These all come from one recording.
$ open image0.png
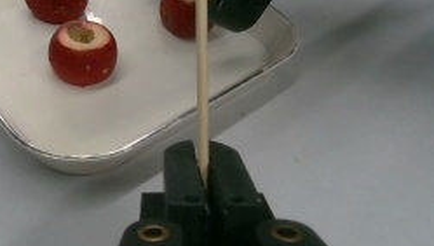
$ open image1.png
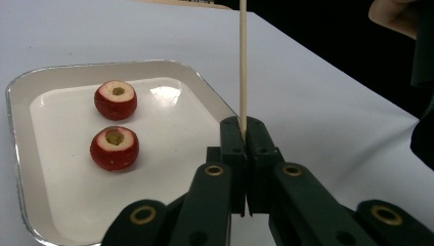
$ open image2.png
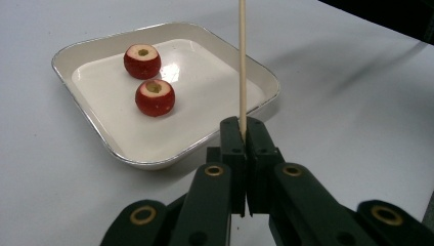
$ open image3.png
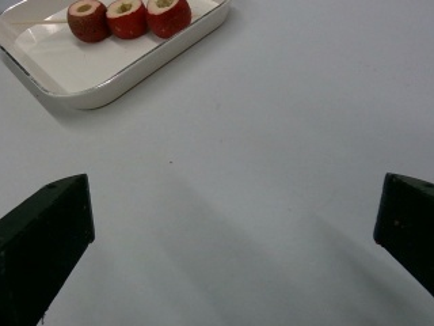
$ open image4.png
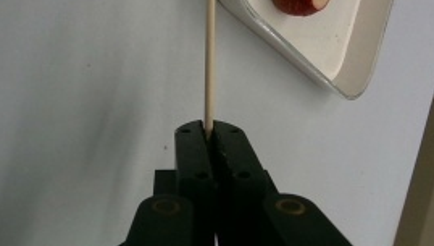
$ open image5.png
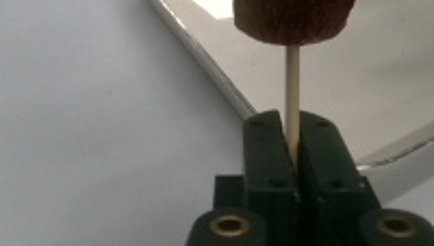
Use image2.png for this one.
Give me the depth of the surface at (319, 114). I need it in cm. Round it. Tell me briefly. About 20 cm from the camera.
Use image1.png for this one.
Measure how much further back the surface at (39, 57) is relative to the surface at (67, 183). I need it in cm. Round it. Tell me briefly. I'd say 8 cm.
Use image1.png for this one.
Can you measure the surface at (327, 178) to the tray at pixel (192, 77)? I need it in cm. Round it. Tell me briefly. Best guess: 16 cm.
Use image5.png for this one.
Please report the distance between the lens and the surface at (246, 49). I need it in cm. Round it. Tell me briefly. It's 19 cm away.
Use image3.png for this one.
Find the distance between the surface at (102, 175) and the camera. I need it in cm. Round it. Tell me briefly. It's about 15 cm away.
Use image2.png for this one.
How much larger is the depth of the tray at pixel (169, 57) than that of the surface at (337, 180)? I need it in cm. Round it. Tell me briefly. It's 7 cm farther away.
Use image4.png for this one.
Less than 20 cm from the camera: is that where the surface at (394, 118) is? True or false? False
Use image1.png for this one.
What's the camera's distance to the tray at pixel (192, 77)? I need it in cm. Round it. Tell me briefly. Approximately 23 cm.
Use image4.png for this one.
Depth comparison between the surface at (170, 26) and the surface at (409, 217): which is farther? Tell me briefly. The farther one is the surface at (409, 217).
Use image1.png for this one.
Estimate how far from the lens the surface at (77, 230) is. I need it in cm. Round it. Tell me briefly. Somewhere near 12 cm.
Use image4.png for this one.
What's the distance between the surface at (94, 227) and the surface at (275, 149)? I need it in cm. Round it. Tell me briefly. Looks like 11 cm.
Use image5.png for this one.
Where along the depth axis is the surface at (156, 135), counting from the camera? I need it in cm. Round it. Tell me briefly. The depth is 16 cm.
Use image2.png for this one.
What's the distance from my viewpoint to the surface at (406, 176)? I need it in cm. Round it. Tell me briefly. 17 cm or so.
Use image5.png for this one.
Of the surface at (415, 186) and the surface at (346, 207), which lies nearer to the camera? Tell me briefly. The surface at (346, 207) sits closer.
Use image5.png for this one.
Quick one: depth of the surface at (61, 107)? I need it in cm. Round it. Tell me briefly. The depth is 17 cm.
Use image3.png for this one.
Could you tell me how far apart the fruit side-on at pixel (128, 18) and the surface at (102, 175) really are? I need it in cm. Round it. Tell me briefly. Approximately 12 cm.
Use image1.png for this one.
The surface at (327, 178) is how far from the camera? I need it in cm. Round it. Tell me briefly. Roughly 20 cm from the viewpoint.
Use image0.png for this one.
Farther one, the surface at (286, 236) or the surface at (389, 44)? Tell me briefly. It would be the surface at (389, 44).
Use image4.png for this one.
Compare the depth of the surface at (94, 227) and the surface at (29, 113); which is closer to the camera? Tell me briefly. The surface at (29, 113) is nearer.
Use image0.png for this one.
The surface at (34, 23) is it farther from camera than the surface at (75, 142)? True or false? True
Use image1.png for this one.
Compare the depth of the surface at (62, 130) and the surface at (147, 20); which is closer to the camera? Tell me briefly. The surface at (62, 130) is nearer.
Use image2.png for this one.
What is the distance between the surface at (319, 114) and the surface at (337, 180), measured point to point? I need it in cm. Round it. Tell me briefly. Close to 7 cm.
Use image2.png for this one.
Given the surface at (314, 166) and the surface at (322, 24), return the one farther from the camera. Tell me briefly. The surface at (322, 24) lies farther out.
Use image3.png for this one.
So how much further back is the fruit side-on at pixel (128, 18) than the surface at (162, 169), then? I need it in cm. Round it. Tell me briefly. by 5 cm
